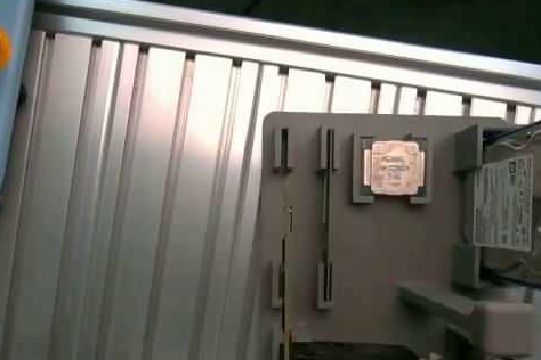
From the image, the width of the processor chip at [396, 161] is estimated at 4.4 cm.
